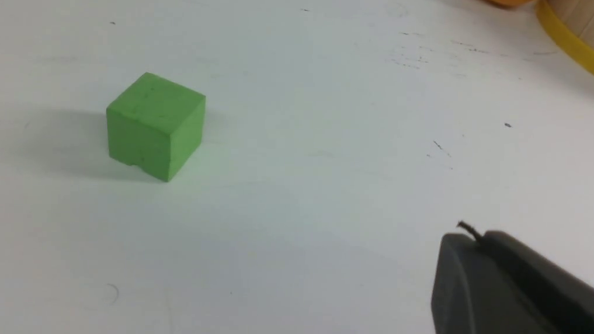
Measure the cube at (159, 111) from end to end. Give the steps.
Real size: about 4.6 cm
Opposite edges: (136, 165), (173, 82)
Size in the image = sqrt((173 - 136)^2 + (165 - 82)^2) = 91 px
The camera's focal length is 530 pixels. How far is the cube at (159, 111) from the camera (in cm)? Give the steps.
Distance from the camera = focal length * real size / size in the image = 530 * 4.6 / 91 = 26.8 cm
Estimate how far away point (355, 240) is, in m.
0.262
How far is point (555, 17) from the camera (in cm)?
45.1
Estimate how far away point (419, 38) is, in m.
0.413
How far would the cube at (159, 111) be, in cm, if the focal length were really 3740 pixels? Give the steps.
Distance from the camera = focal length * real size / size in the image = 3740 * 4.6 / 91 = 189.1 cm
